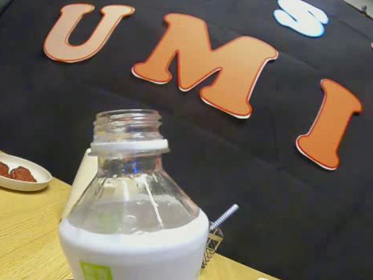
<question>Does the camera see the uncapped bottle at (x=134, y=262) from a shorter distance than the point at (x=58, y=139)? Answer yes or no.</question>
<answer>yes</answer>
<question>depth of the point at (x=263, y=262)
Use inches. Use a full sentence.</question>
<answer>From where the picture was taken, the point at (x=263, y=262) is about 24.5 in away.</answer>
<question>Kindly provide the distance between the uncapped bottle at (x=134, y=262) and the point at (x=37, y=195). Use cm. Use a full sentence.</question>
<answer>The Euclidean distance from the uncapped bottle at (x=134, y=262) to the point at (x=37, y=195) measures 46.9 cm.</answer>
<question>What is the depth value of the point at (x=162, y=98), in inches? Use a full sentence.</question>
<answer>The camera sees the point at (x=162, y=98) at a depth of 27.4 in.</answer>
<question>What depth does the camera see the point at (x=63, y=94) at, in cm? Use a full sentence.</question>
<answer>From where the picture was taken, the point at (x=63, y=94) is about 72.4 cm away.</answer>
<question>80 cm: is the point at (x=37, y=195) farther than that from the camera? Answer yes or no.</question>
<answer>no</answer>
